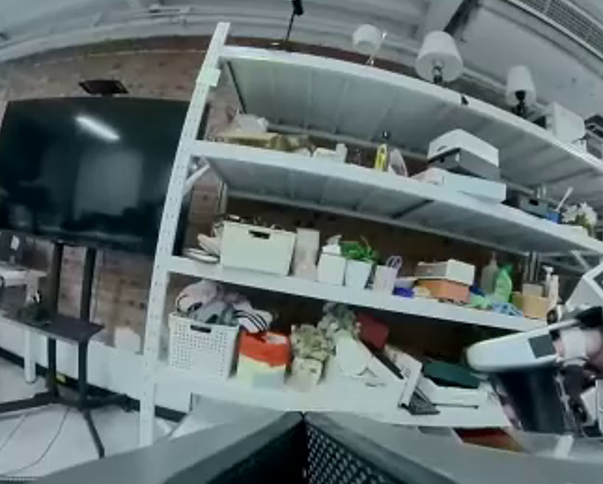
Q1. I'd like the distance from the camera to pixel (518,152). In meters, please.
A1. approx. 1.204 m

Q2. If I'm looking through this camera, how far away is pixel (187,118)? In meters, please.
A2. approx. 0.960 m

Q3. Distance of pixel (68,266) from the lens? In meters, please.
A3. approx. 1.543 m

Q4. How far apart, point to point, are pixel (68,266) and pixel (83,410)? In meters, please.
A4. approx. 0.918 m

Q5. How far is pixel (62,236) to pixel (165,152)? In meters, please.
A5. approx. 0.623 m

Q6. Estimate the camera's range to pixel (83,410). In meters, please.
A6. approx. 1.134 m

